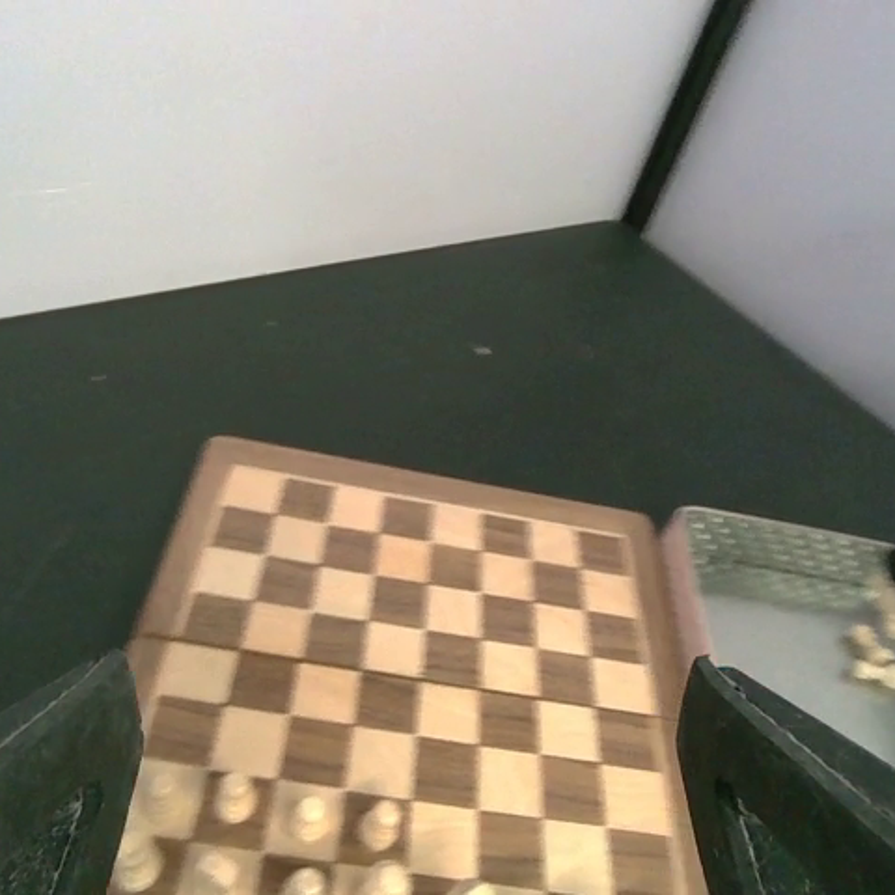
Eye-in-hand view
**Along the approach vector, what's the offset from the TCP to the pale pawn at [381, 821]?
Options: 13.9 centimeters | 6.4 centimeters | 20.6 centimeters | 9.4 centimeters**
13.9 centimeters

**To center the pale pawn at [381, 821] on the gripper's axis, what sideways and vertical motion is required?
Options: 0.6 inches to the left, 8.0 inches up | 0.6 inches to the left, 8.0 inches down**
0.6 inches to the left, 8.0 inches down

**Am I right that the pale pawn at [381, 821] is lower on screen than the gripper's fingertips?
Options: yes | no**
yes

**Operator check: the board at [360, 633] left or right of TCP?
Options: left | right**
left

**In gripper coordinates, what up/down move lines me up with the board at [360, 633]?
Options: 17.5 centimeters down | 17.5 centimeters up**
17.5 centimeters down

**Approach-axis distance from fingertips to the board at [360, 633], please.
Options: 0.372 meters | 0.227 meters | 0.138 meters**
0.227 meters

